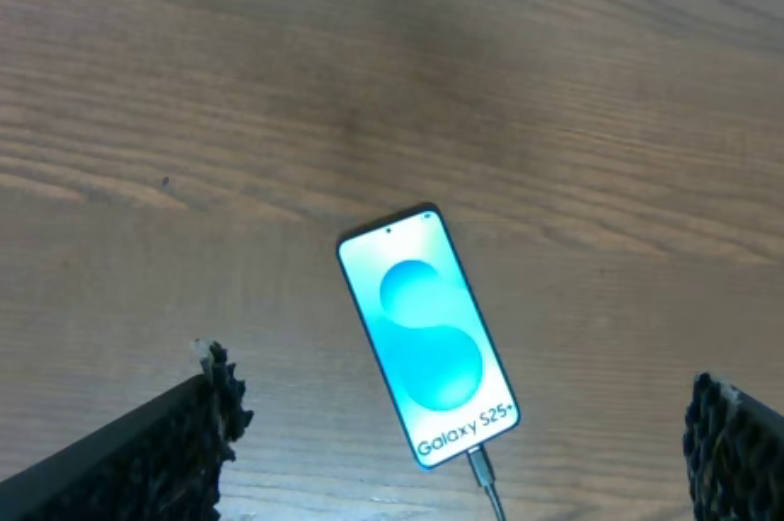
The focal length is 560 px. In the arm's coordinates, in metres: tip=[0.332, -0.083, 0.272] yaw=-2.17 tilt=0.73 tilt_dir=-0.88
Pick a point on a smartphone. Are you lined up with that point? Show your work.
Smartphone: pixel (430, 337)
Where the gripper would land if lowered vertically: (354, 369)
Gap right in the image ≈ 0.047 m
Gap up in the image ≈ 0.021 m
Image right, in the arm's axes = (cos(yaw), sin(yaw)) = (cos(-2.17), sin(-2.17)) = (-0.564, -0.826)
Image up, in the arm's axes = (-sin(yaw), cos(yaw)) = (0.826, -0.564)
Move = gap right × image right + gap up × image up = 0.047 × (-0.564, -0.826) + 0.021 × (0.826, -0.564) = (-0.009, -0.051) m
New position = tip + move = (0.332, -0.083) + (-0.009, -0.051) = (0.323, -0.134) m
Length of the move = √((-0.009)² + (-0.051)²) = 0.052 m
Lined up (within 0.02 m)? 0.052 ≥ 0.02, so no
